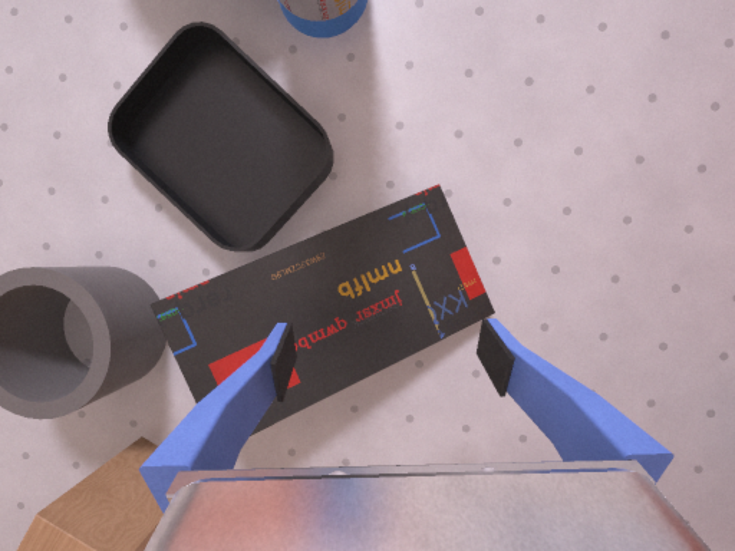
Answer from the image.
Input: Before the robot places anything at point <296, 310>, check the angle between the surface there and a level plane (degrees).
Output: ~11°
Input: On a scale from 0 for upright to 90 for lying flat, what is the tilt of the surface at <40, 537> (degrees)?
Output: ~90°
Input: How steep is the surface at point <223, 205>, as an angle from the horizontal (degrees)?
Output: ~0°
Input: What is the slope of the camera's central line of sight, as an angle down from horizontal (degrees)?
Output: ~87°
